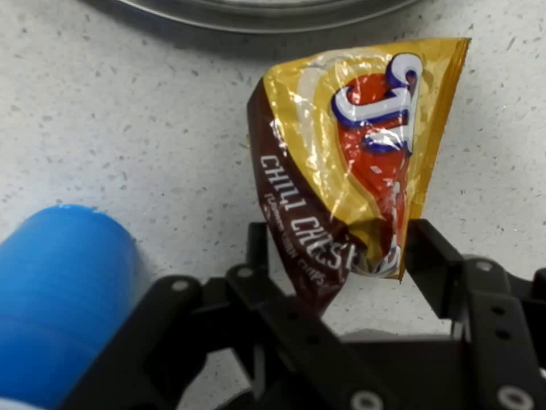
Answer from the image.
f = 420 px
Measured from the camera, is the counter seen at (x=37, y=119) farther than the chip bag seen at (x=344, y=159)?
yes
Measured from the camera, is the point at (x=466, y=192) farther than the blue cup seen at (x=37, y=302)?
yes
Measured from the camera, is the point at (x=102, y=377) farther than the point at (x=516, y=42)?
no
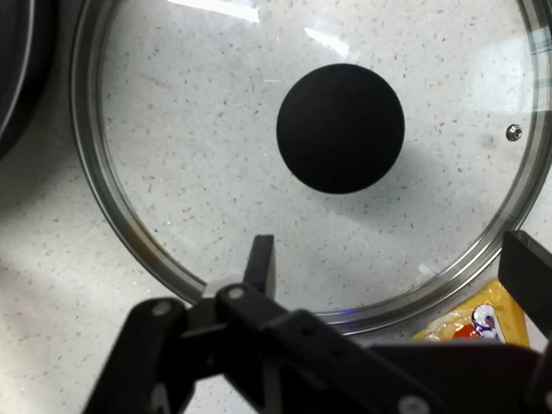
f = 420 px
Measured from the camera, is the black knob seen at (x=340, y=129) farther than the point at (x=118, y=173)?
no
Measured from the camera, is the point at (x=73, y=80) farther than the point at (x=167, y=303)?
yes
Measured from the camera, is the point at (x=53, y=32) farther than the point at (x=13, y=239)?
no
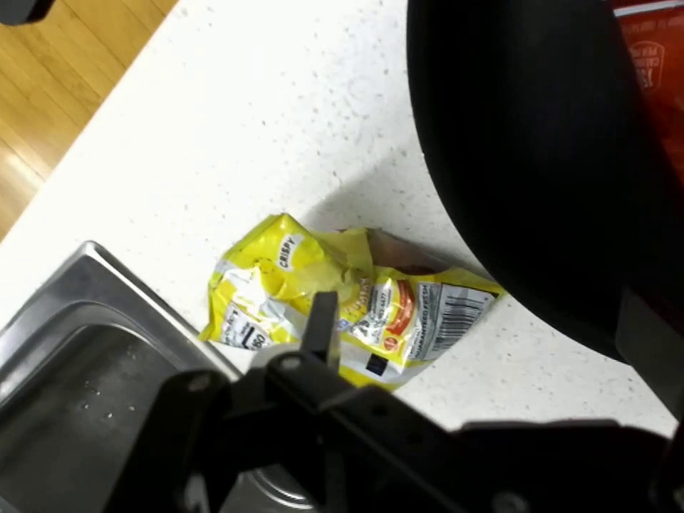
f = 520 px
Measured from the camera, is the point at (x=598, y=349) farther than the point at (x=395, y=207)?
no
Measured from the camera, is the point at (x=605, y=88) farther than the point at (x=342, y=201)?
no
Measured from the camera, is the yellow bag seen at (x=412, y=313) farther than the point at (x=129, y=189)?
no
